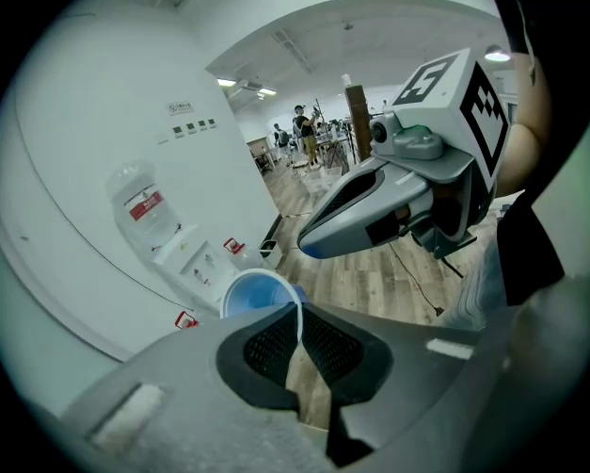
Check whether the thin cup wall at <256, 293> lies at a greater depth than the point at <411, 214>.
yep
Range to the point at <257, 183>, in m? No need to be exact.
1.66 metres
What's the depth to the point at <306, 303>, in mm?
106 millimetres
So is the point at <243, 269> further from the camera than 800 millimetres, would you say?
yep
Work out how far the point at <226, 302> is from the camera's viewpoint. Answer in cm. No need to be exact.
12 centimetres
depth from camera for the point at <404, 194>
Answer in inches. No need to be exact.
3 inches
